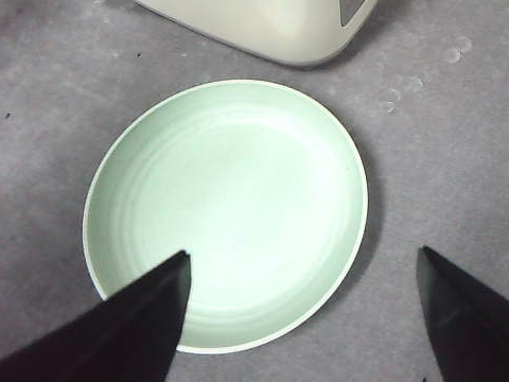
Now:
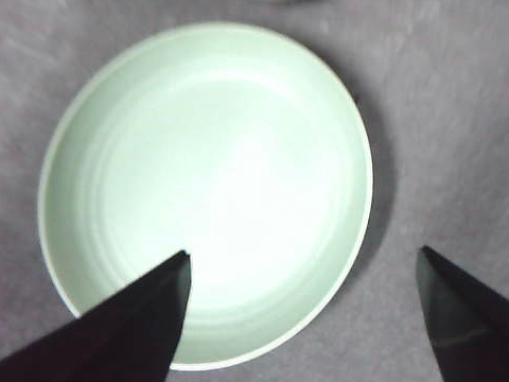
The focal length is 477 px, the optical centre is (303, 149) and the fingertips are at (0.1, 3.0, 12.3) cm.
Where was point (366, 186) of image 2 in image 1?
[362, 212]
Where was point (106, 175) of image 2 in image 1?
[140, 193]
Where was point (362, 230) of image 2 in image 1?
[356, 247]
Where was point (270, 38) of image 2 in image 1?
[290, 93]
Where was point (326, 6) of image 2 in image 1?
[333, 76]
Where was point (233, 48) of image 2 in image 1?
[259, 98]
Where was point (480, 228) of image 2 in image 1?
[451, 254]
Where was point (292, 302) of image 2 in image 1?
[292, 306]
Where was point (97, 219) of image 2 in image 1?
[129, 228]
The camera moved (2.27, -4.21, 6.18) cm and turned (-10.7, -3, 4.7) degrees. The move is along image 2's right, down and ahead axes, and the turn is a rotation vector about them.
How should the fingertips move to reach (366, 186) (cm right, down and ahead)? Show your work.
Same point in image 1: (362, 212)
Lens distortion: small
Without the rotation = (362, 212) rotated by (10.7, 3, -4.7) degrees = (388, 117)
Parallax in y = 117 - 186 = -69 px
Pixels from centre = 117 - 149 = -32 px
Depth = (focal length * move down - pixels from centre * move ahead) / parallax = (477 * (-4.21) - (-32) * 6.18) / (-69) = (-2008.17 - (-197.76)) / (-69) = -1810.41 / (-69) = 26.2 cm
Right of the camera = (x - centre x) * depth / focal length = (366 - 303) * 26.2 / 477 = 3.5 cm
Down from the camera = (y - centre y) * depth / focal length = (186 - 149) * 26.2 / 477 = 2.0 cm
From the fingertips = (right, down, depth) - fingertips = (3.5, 2.0, 26.2) - (0.1, 3.0, 12.3) = (3.4, -1.0, 13.9) cm
Between the fingers? no
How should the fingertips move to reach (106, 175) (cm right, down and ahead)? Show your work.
Same point in image 1: (140, 193)
Lens distortion: small
Without the rotation = (140, 193) rotated by (10.7, 3, -4.7) degrees = (168, 116)
Parallax in x = 168 - 106 = 62 px
Pixels from centre = 168 - 303 = -135 px
Depth = (focal length * move right - pixels from centre * move ahead) / parallax = (477 * 2.27 - (-135) * 6.18) / 62 = (1082.79 - (-834.3)) / 62 = 1917.09 / 62 = 30.9 cm
Right of the camera = (x - centre x) * depth / focal length = (106 - 303) * 30.9 / 477 = -12.8 cm
Down from the camera = (y - centre y) * depth / focal length = (175 - 149) * 30.9 / 477 = 1.7 cm
From the fingertips = (right, down, depth) - fingertips = (-12.8, 1.7, 30.9) - (0.1, 3.0, 12.3) = (-12.9, -1.3, 18.6) cm
Between the fingers? no
